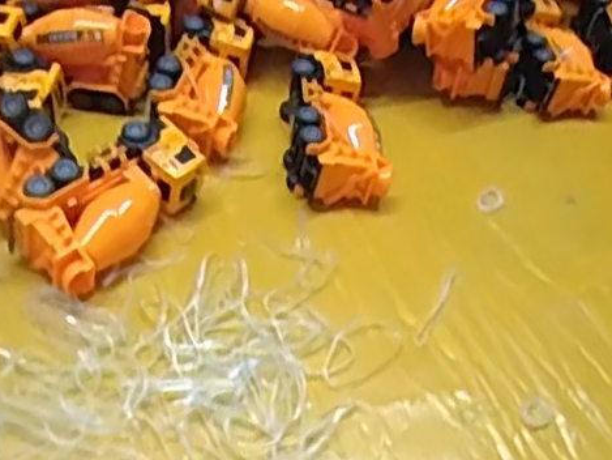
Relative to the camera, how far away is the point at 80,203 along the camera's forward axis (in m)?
0.439

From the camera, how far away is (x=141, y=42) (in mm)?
516

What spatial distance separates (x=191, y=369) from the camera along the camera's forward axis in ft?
1.325

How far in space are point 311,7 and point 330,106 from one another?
2.90 inches

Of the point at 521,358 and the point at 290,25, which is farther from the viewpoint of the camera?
the point at 290,25

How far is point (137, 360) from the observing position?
0.407m

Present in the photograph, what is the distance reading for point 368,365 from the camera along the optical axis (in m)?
0.422

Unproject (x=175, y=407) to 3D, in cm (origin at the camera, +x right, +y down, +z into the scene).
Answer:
(-5.8, 7.9, 39.0)

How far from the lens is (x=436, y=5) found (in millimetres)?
553

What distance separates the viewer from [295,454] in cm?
38.3

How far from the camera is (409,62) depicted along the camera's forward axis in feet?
1.936

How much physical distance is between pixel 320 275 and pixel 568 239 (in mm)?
154

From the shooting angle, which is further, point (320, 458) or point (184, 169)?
point (184, 169)

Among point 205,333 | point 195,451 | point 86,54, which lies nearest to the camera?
point 195,451

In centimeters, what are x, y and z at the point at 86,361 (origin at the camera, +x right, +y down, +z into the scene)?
(-10.0, 6.0, 40.2)

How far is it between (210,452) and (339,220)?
16.3 cm

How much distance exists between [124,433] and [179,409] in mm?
26

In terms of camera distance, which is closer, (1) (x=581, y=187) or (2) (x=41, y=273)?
(2) (x=41, y=273)

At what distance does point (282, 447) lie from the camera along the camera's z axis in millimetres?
384

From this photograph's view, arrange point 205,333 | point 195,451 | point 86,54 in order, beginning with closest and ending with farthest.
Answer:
point 195,451
point 205,333
point 86,54

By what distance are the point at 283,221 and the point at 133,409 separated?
145 millimetres

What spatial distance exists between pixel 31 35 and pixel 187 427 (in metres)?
0.262

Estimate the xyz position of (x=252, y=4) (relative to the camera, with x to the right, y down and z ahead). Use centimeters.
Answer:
(-3.4, -14.3, 55.4)
